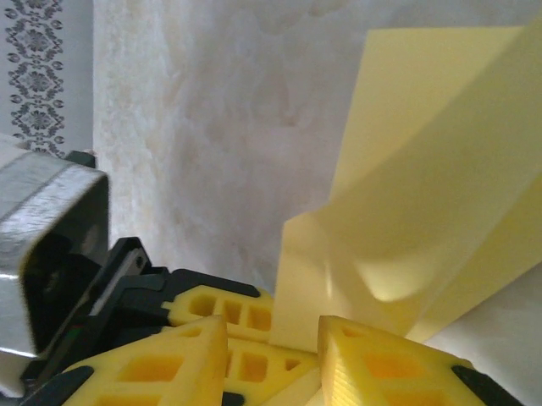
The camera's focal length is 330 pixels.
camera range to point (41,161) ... 10 cm.
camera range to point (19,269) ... 8 cm.
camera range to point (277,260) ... 16 cm.
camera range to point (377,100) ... 10 cm.
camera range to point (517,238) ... 7 cm.
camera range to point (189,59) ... 23 cm.
